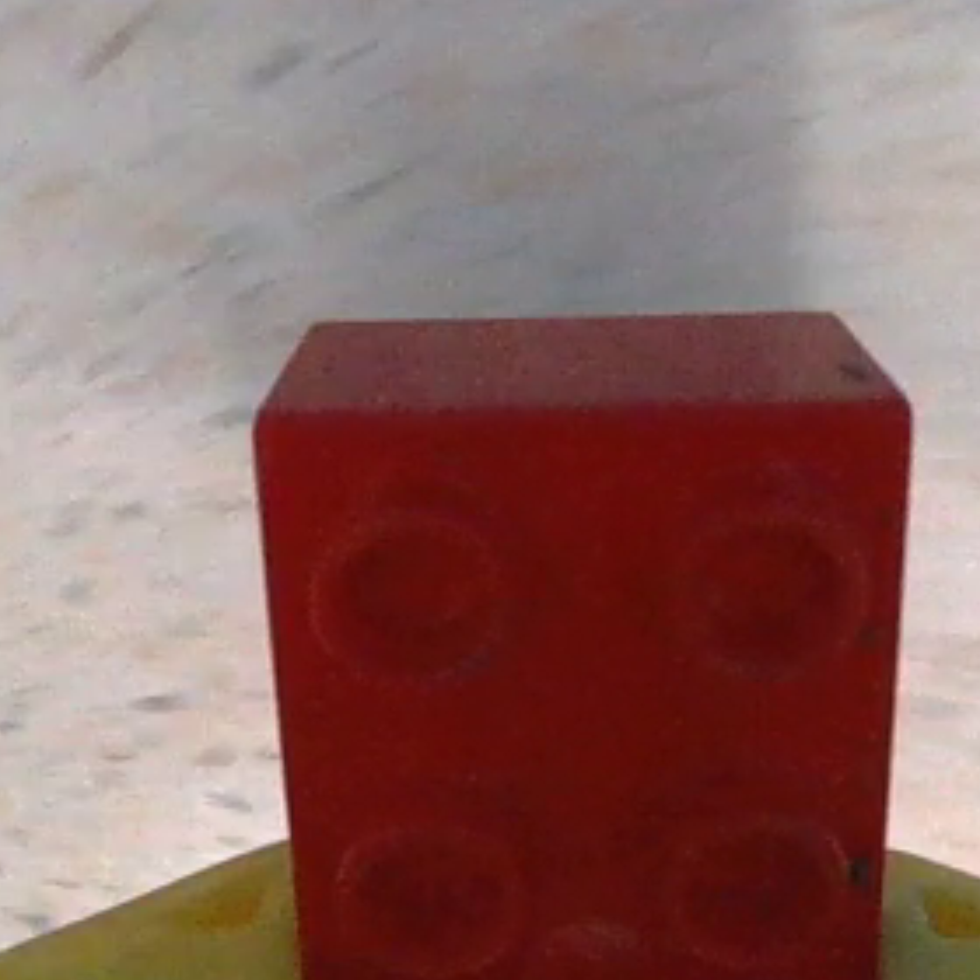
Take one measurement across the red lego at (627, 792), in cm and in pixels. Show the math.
Actual span ~ 3.1 cm
Endpoints: (288, 792), (887, 792)
Span in pixels = 887 - 288 = 599 px
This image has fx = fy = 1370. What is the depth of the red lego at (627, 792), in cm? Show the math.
Depth = focal length * actual span / span in pixels = 1370 * 3.1 / 599 = 7.1 cm
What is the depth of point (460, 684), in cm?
6.8
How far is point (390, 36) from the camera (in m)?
0.127
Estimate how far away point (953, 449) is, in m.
0.134
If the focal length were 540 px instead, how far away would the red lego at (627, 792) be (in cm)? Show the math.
Depth = focal length * actual span / span in pixels = 540 * 3.1 / 599 = 2.8 cm
